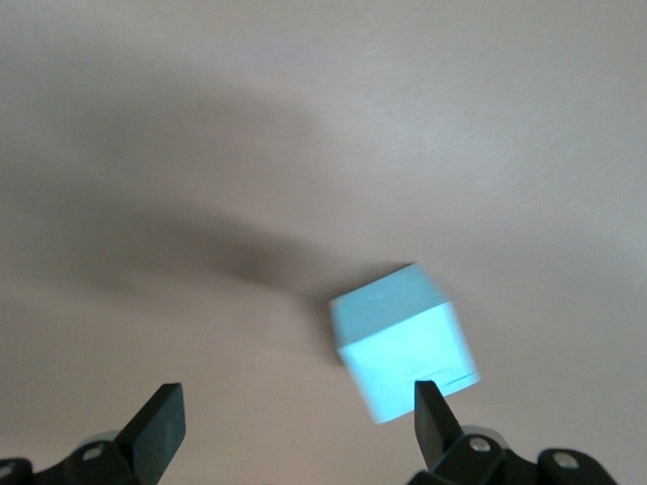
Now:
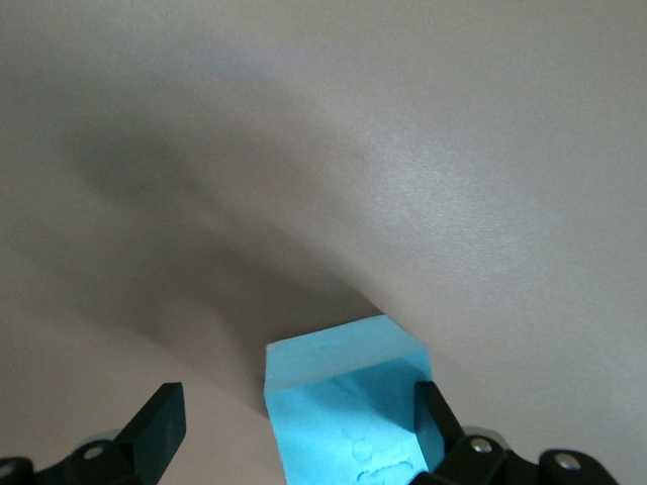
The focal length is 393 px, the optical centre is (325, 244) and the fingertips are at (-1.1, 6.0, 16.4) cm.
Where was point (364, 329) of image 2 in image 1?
[402, 281]
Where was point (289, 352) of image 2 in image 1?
[349, 307]
